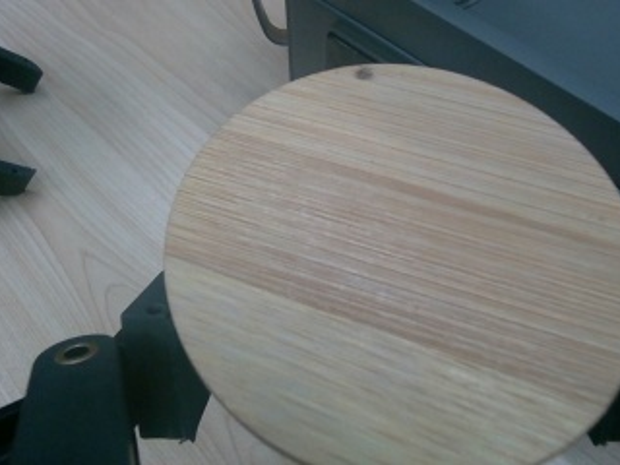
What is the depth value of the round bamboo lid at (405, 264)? 6.6 centimeters
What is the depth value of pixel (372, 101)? 8.0 centimeters
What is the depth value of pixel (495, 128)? 7.5 centimeters
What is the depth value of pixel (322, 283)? 6.6 centimeters
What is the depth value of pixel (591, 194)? 6.8 centimeters
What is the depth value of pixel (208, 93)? 30.5 centimeters
